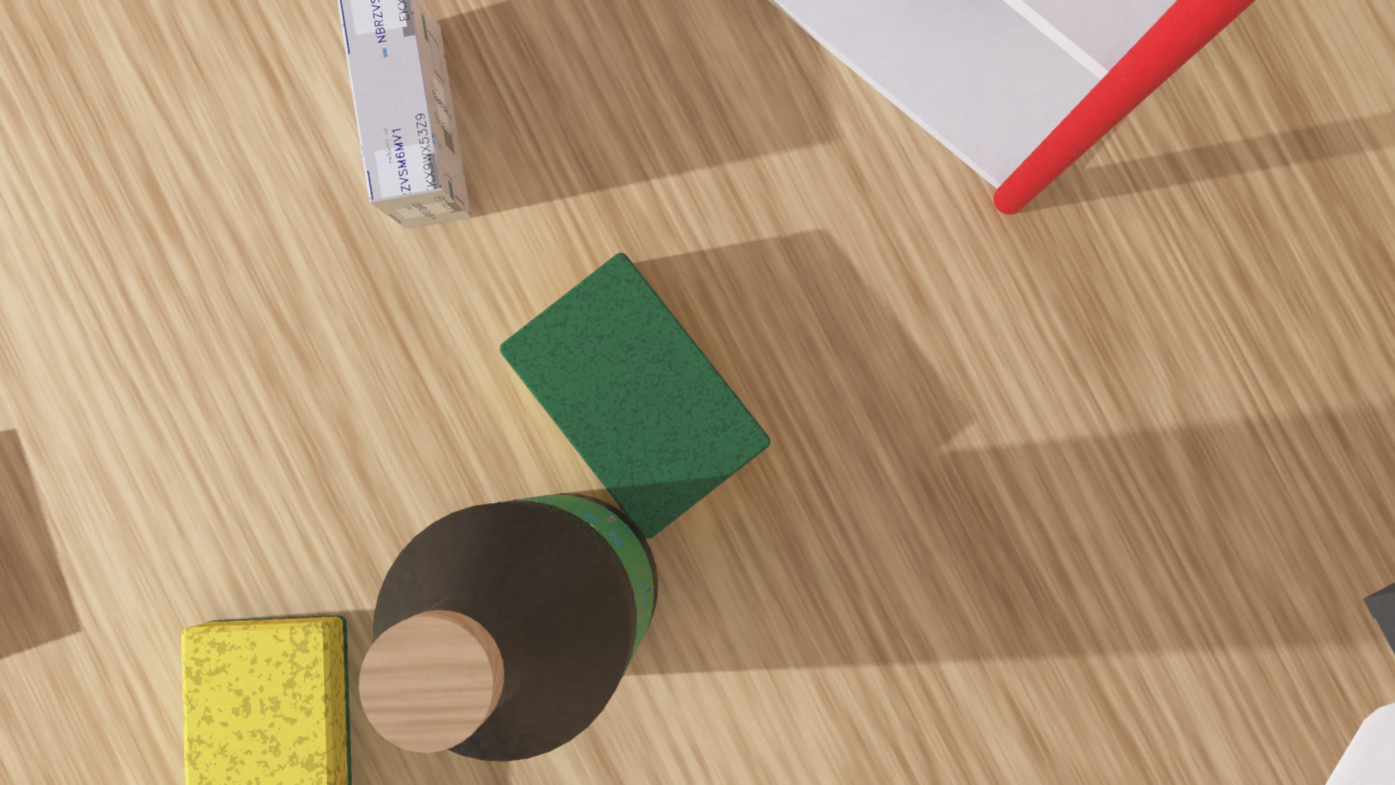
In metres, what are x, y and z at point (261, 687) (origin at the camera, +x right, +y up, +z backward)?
(-0.171, -0.116, -0.622)

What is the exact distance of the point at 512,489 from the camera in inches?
25.82

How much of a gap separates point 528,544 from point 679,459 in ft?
0.580

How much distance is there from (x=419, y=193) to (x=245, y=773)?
9.31 inches

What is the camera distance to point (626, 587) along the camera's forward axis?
48.4cm

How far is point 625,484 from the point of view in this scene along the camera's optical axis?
24.37 inches

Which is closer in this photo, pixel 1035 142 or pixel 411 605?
pixel 411 605

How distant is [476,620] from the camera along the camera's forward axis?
0.376m

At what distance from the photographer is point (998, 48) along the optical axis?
2.134 ft

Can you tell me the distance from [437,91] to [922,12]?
0.200m

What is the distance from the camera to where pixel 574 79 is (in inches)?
26.12

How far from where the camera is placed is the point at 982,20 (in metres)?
0.651

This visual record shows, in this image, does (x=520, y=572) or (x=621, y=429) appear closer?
(x=520, y=572)

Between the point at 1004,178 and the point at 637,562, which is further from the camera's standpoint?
the point at 1004,178

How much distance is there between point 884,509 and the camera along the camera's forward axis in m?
0.652

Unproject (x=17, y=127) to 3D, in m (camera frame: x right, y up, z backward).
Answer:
(-0.286, 0.112, -0.668)

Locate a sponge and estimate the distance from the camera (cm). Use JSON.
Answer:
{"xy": [635, 395], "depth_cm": 62.1}

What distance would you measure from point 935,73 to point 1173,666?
0.261 m

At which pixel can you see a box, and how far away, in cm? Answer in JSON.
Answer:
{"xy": [404, 111], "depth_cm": 59.7}
